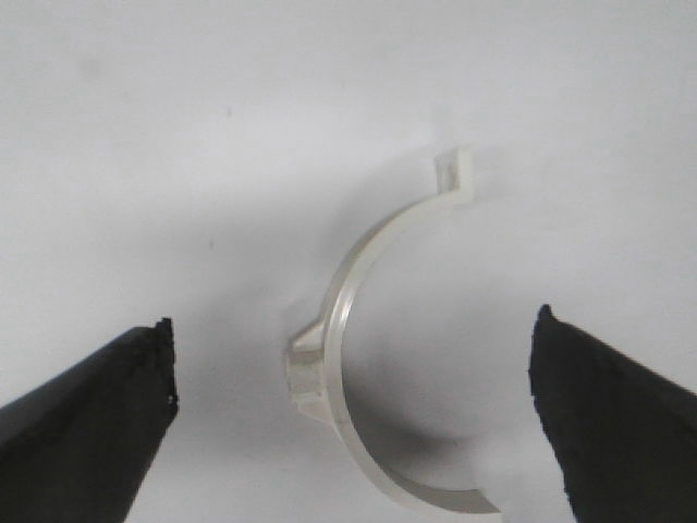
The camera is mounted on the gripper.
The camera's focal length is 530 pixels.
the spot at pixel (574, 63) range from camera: 9.3 in
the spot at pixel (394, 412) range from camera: 8.1 in
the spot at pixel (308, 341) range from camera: 7.6 in
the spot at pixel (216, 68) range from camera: 7.9 in
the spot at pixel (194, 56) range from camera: 7.8 in
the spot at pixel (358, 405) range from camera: 8.0 in
